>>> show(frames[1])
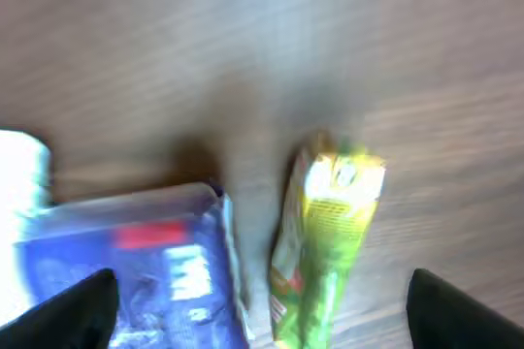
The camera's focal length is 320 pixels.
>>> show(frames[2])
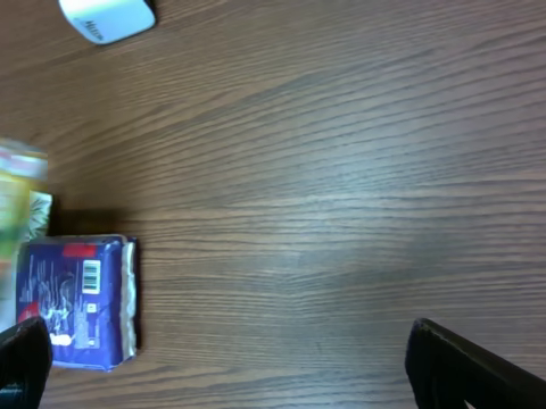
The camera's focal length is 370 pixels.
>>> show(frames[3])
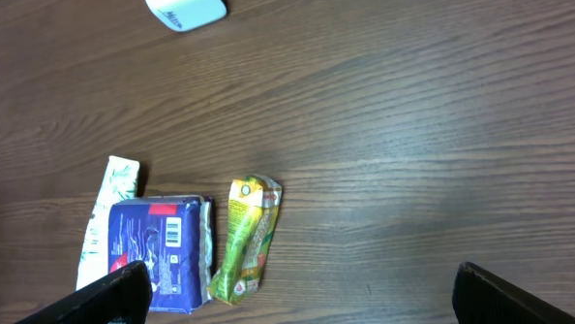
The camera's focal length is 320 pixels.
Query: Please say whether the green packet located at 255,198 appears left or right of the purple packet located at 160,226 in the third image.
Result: Right
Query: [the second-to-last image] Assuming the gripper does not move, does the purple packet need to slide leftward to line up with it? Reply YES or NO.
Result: NO
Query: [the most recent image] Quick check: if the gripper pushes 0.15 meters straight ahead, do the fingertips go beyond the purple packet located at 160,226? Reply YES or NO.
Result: NO
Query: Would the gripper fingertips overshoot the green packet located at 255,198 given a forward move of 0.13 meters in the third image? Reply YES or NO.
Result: NO
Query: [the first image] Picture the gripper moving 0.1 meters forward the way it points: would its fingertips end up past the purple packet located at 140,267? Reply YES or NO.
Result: YES
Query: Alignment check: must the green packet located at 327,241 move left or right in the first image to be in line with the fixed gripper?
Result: Left
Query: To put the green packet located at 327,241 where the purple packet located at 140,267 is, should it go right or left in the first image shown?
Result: Left
